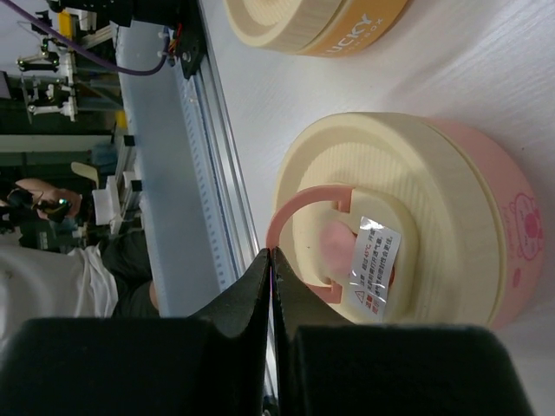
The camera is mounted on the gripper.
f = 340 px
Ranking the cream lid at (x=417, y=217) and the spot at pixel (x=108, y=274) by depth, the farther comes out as the spot at pixel (x=108, y=274).
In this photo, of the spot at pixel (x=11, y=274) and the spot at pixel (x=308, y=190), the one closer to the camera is the spot at pixel (x=308, y=190).
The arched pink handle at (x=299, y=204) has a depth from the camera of 14.7 cm.
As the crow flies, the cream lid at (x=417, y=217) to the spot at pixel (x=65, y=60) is 344.3 cm.
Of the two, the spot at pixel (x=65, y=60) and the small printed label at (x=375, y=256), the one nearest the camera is the small printed label at (x=375, y=256).
